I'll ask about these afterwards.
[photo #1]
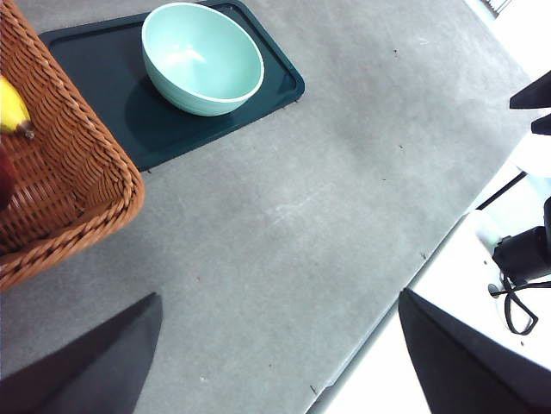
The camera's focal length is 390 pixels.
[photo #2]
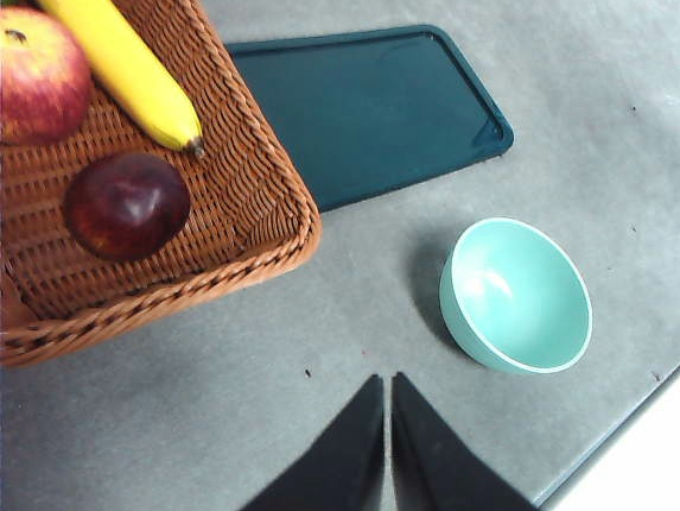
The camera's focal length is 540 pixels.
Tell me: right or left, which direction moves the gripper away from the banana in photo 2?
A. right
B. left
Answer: A
